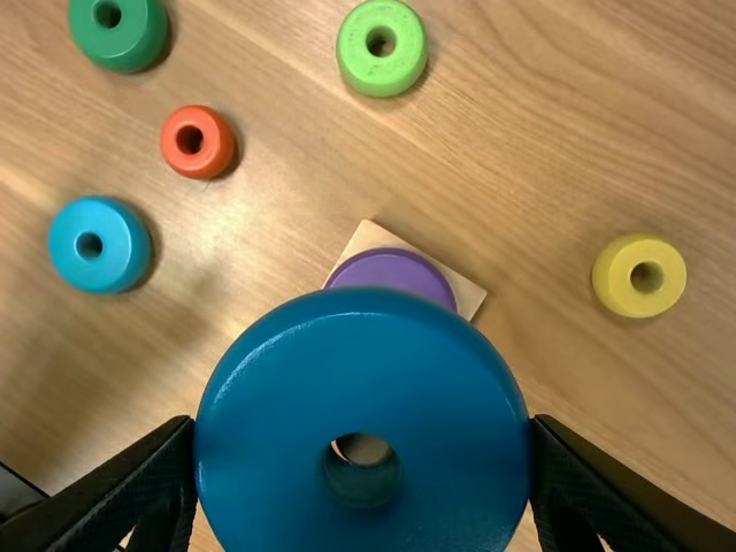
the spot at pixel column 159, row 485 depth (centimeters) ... 8.0
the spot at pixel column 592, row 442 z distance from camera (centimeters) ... 28.0
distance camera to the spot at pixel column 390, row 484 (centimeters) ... 9.0
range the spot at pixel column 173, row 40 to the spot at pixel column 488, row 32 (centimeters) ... 19.5
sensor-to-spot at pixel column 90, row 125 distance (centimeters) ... 28.8
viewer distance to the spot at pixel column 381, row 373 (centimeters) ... 8.1
